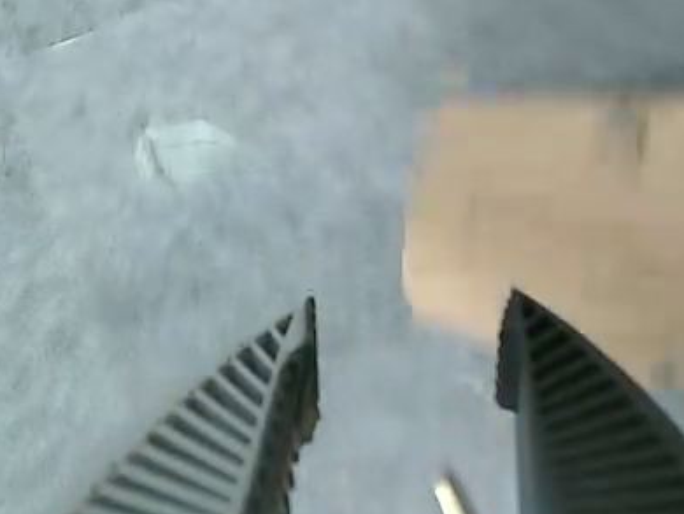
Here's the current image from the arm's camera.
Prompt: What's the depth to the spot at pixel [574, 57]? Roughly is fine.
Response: Around 8 inches.

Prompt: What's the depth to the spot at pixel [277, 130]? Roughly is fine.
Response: Around 9 inches.

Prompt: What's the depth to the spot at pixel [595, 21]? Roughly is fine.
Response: Around 8 inches.

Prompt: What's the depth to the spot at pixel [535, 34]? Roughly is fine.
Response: Around 8 inches.

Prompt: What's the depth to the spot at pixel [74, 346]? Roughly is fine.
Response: Around 10 inches.

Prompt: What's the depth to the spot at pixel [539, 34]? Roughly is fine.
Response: Around 8 inches.

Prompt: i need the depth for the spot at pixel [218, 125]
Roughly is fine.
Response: Around 9 inches.

